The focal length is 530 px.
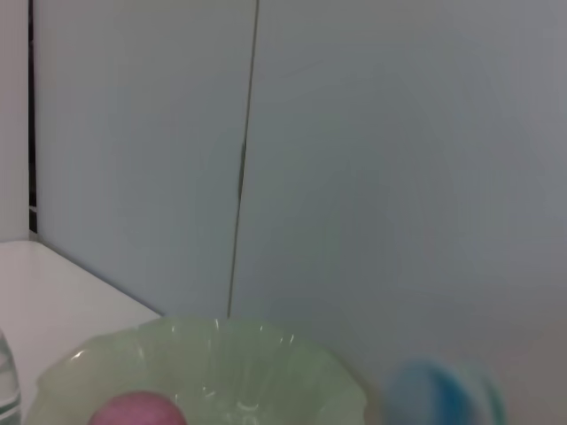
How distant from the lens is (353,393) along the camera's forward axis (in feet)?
1.265

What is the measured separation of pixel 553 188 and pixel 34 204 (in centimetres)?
68.5

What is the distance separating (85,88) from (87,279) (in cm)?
22.7

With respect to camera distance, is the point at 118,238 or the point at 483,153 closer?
the point at 483,153

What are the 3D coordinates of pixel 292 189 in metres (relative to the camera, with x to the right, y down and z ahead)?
(0.003, -0.019, 0.427)

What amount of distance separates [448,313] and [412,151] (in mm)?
109

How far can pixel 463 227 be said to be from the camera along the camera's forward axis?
33.9cm

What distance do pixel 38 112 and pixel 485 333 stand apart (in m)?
0.619

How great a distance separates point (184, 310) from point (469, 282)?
1.030ft

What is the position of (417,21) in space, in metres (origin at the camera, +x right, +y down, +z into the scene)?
(0.081, -0.121, 0.342)

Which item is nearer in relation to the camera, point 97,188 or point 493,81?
point 493,81

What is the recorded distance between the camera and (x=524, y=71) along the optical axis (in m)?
0.305

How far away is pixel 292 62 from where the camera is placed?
41.1 cm

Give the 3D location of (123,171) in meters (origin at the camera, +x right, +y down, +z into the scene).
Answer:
(-0.183, -0.047, 0.594)

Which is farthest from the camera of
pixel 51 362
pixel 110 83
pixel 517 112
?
pixel 110 83

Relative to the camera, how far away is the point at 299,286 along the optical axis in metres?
0.438

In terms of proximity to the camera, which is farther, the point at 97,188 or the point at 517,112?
the point at 97,188

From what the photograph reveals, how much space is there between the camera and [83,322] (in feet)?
1.823

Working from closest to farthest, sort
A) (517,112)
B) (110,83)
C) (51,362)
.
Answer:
(517,112) < (51,362) < (110,83)

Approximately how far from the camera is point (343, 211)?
398mm

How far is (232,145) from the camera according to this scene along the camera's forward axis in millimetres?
468

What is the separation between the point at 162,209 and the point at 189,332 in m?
0.155

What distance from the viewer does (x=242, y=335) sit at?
0.451 m
